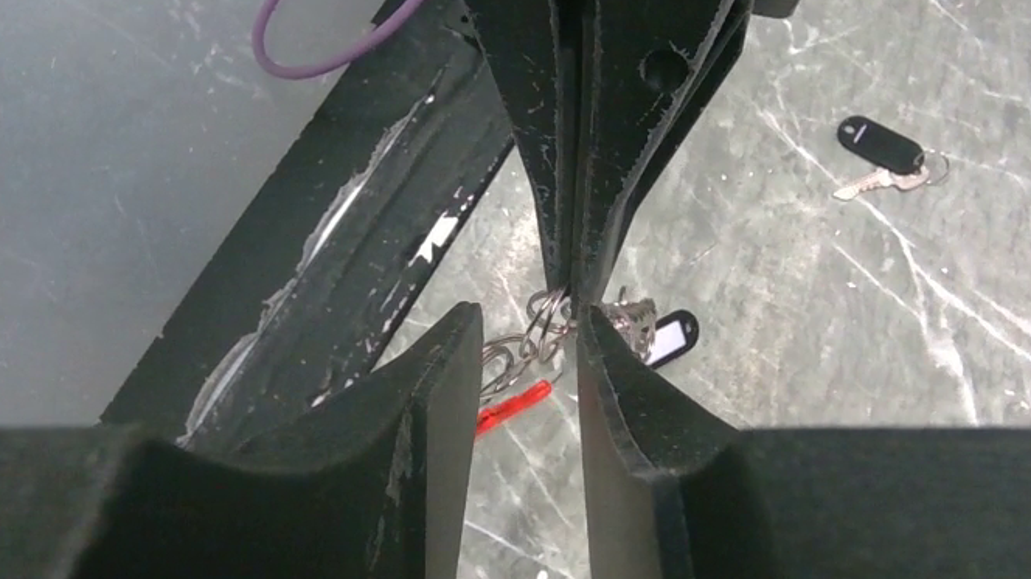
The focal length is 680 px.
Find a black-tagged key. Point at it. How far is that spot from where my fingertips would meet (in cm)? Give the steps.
Where the fingertips would meet: at (524, 322), depth ~ 14.9 cm
Black-tagged key: at (870, 140), depth ~ 38.4 cm
Ahead = object depth - fingertip depth = 38.4 - 14.9 = 23.5 cm
Right of the fingertips ~ 18.8 cm
Down from the fingertips ~ -7.4 cm
Straight-line distance = sqrt(ahead**2 + right**2 + down**2) = sqrt(23.5**2 + 18.8**2 + (-7.4)**2) = 31.0 cm
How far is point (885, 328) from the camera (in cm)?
35.3
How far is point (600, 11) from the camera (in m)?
0.103
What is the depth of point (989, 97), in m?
0.386
